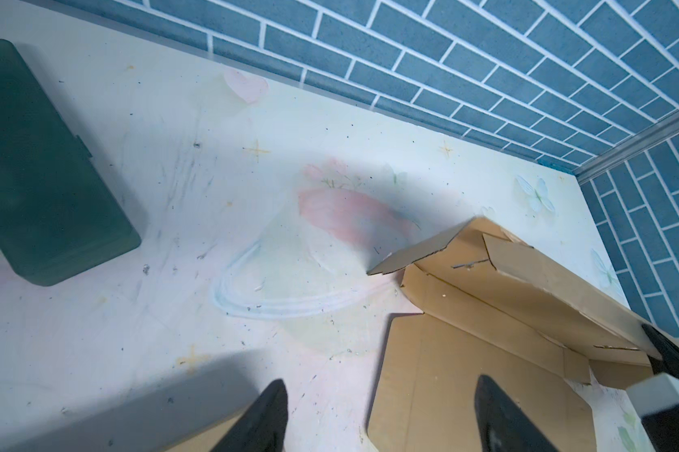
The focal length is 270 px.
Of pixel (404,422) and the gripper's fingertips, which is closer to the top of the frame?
The gripper's fingertips.

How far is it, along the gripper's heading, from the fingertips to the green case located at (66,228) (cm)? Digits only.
12.7

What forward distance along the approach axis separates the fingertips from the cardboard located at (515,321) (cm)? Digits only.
25.8

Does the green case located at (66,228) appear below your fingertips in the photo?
No.

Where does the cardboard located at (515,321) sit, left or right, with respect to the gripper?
right

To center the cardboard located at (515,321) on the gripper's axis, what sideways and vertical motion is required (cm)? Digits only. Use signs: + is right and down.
21.8, 22.1

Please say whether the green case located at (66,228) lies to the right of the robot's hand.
No.

